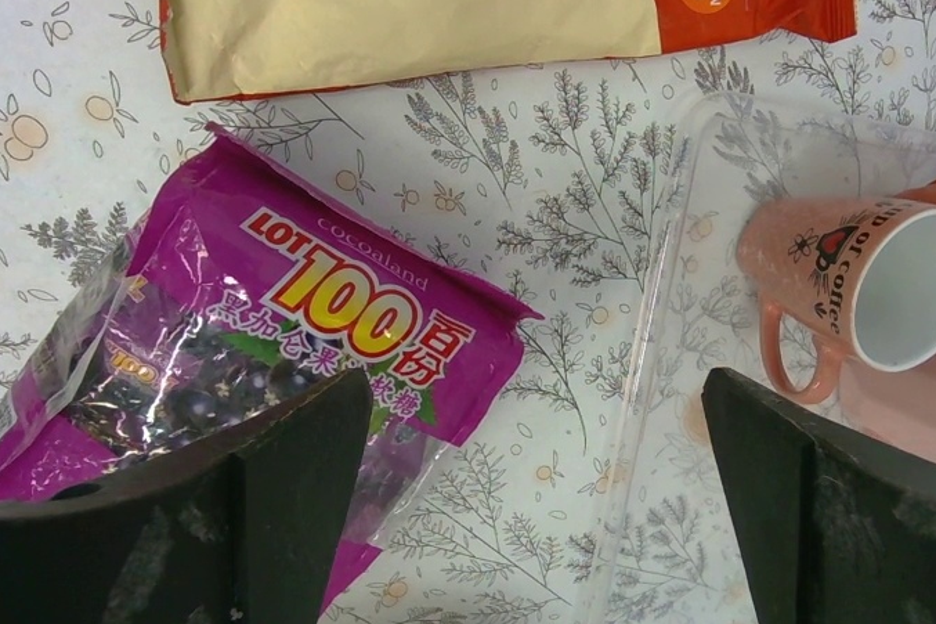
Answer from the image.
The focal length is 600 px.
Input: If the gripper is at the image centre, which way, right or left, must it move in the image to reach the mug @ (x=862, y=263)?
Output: Right
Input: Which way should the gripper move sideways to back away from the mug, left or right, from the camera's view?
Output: Left
